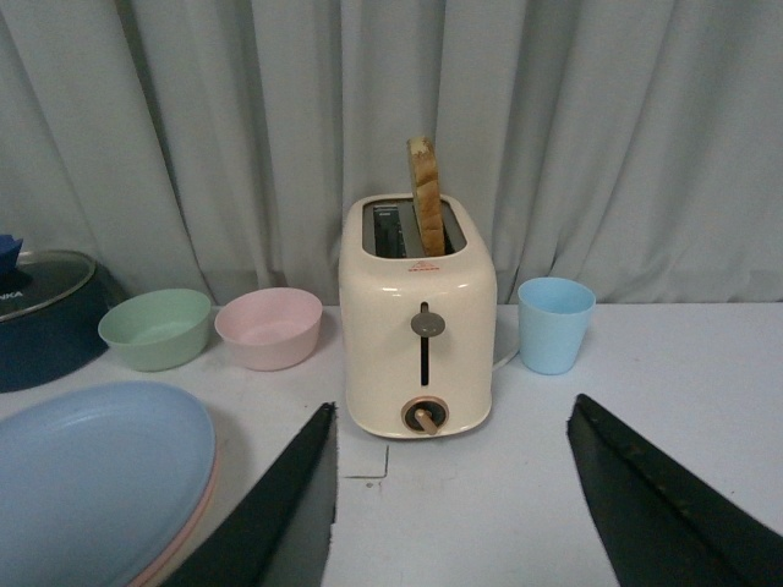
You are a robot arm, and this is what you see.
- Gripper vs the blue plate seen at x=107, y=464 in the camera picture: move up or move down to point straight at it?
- Down.
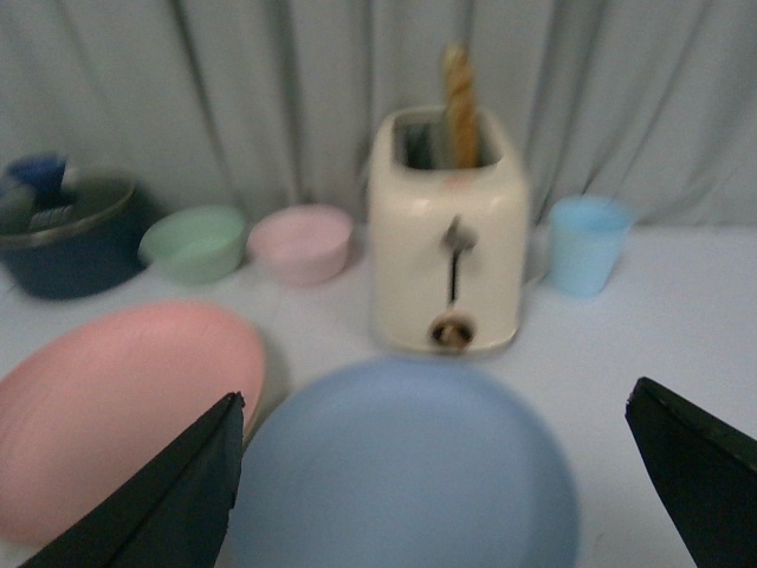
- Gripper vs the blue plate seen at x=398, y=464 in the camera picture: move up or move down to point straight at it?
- Down.
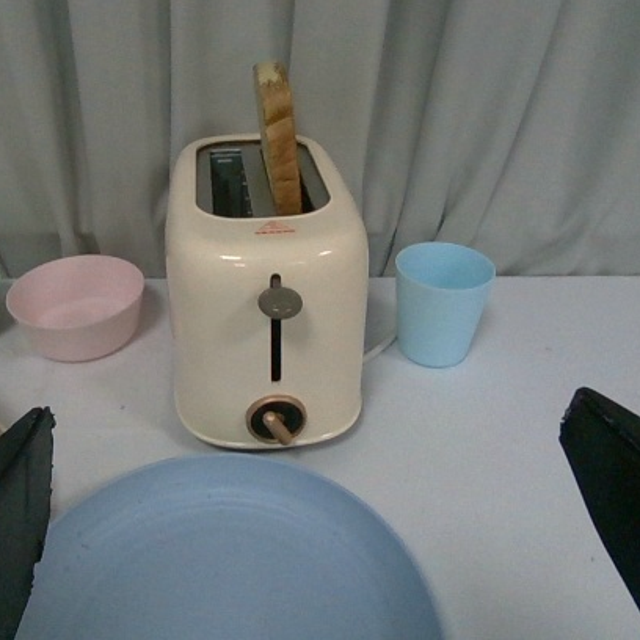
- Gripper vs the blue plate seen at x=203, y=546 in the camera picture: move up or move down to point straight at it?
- Down.
